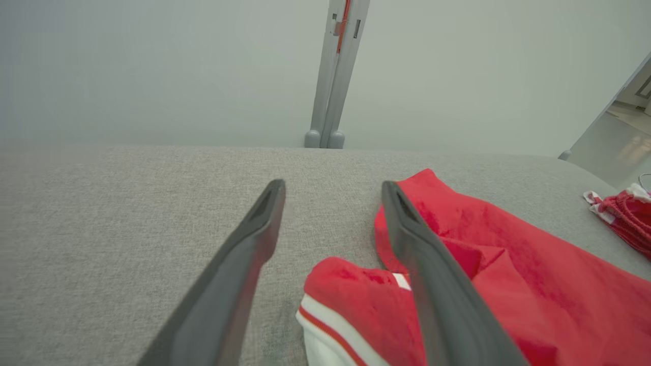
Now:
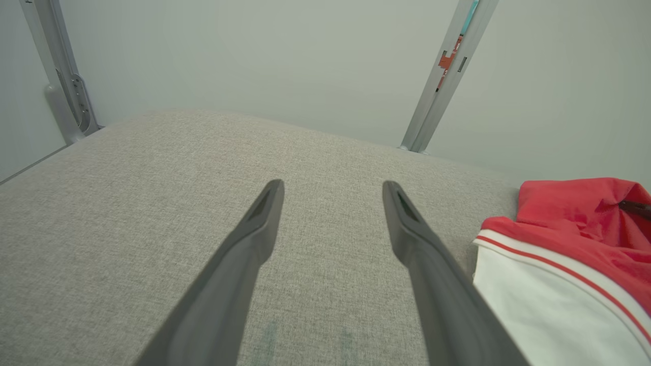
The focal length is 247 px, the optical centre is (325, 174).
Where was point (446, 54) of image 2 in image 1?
[337, 18]
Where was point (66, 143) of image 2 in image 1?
out of view
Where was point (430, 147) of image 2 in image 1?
[342, 125]
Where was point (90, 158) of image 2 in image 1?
out of view
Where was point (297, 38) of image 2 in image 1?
[141, 13]
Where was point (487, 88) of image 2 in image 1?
[388, 53]
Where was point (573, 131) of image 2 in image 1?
[475, 86]
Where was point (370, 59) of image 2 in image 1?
[247, 32]
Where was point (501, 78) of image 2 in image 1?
[400, 39]
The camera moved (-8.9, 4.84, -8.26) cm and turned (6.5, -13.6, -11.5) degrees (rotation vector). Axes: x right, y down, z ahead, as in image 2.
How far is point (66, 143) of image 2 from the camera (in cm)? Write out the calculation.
Match in image 1: out of view, so can't triangulate
Depth by eye ≈ 66.2 cm
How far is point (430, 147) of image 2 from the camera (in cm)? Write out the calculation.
Match in image 1: (342, 125)
Lens distortion: small
With the camera's turn undone = (342, 125) rotated by (-6.5, 13.6, 11.5) degrees = (409, 162)
Parallax in x = 409 − 430 = -21 px
Pixels from centre = 409 − 325 = 84 px
Depth = (focal length × move right − pixels from centre × move ahead) ÷ parallax = (247 × (-8.9) − 84 × (-8.26)) ÷ (-21) = (-2198.3 − (-693.84)) ÷ (-21) = -1504.46 ÷ (-21) = 71.6 cm
